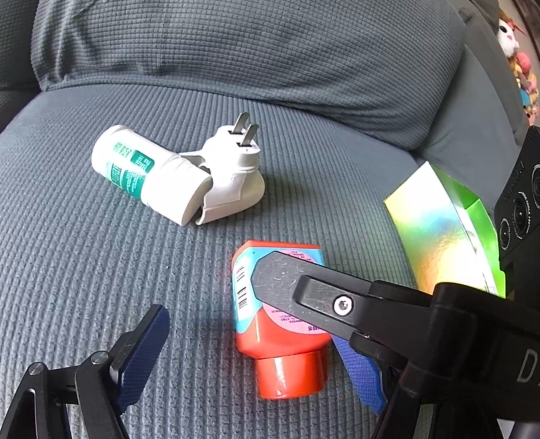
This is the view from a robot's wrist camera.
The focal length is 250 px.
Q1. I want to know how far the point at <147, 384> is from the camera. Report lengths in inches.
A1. About 3.7 in.

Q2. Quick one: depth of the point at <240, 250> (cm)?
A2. 13.1 cm, roughly.

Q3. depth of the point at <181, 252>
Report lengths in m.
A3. Looks like 0.144 m.

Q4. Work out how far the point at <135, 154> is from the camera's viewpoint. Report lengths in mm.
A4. Depth: 130 mm.

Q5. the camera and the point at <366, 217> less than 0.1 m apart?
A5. No

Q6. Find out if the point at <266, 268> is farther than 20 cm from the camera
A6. No

